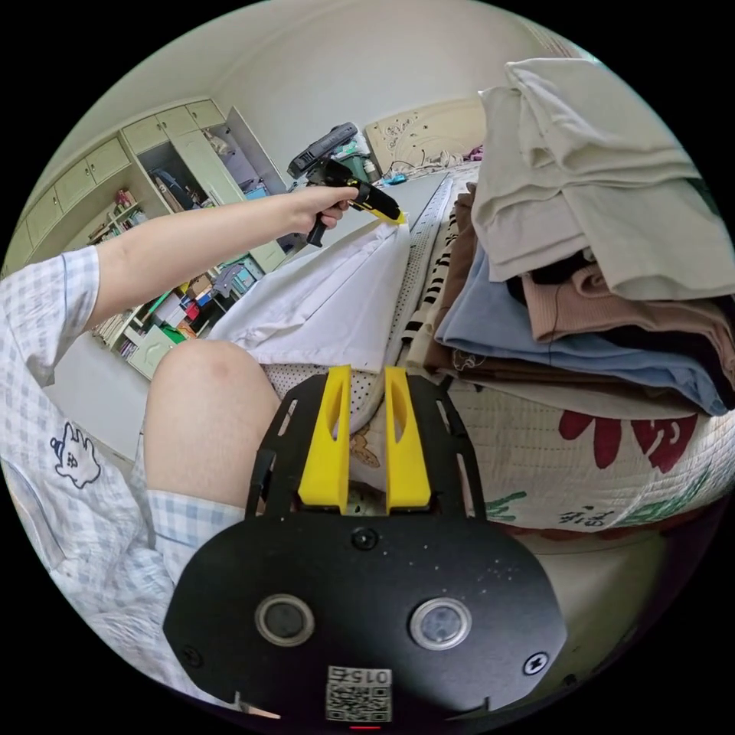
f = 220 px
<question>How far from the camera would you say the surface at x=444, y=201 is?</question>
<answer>Approximately 57.3 cm.</answer>
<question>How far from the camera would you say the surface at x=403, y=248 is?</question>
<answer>Approximately 37.8 cm.</answer>
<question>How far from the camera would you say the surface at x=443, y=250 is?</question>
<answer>Approximately 34.8 cm.</answer>
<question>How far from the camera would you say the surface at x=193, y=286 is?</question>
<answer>Approximately 211.8 cm.</answer>
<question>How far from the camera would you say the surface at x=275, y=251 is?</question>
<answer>Approximately 293.9 cm.</answer>
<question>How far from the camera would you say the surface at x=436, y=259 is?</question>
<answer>Approximately 34.2 cm.</answer>
